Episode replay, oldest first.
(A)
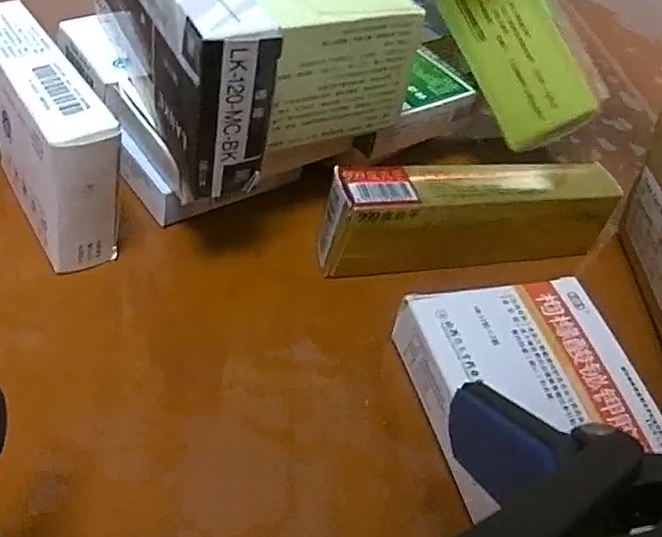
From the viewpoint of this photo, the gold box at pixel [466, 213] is 26 centimeters away.
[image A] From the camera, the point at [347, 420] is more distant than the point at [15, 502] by 5 centimeters.
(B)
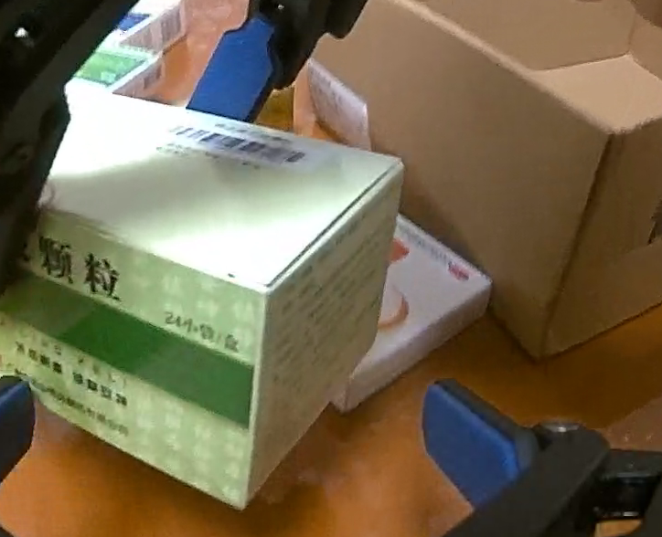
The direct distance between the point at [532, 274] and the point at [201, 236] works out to 15 centimeters.
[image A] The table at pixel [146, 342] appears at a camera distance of 23 centimeters.
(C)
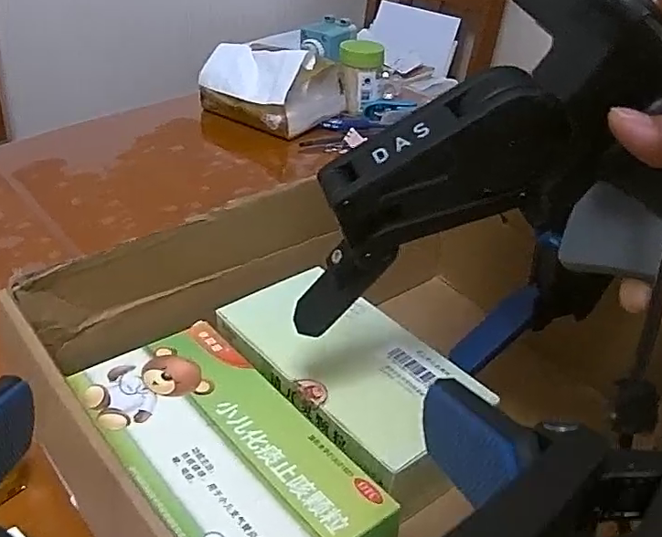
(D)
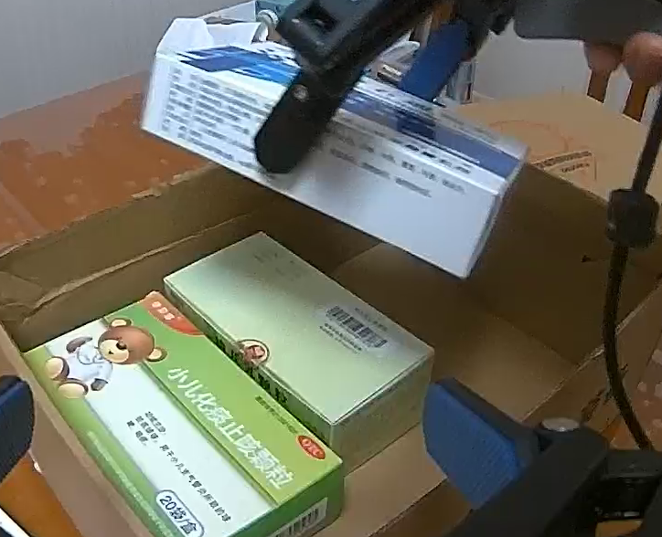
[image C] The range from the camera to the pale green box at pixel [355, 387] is 31 centimeters.
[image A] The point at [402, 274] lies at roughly 28 centimeters from the camera.
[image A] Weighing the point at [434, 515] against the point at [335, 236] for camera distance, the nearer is the point at [434, 515].
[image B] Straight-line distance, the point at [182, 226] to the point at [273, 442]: 5 centimeters.
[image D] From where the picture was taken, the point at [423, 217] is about 22 centimeters away.
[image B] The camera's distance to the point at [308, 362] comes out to 14 centimeters.
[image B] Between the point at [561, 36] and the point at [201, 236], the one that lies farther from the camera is the point at [561, 36].
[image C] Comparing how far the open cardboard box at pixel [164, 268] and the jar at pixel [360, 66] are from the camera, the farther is the jar.
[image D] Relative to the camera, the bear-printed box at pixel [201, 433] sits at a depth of 29 centimeters.
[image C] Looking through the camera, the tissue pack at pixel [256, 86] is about 66 centimeters away.
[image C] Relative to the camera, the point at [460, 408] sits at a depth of 13 centimeters.
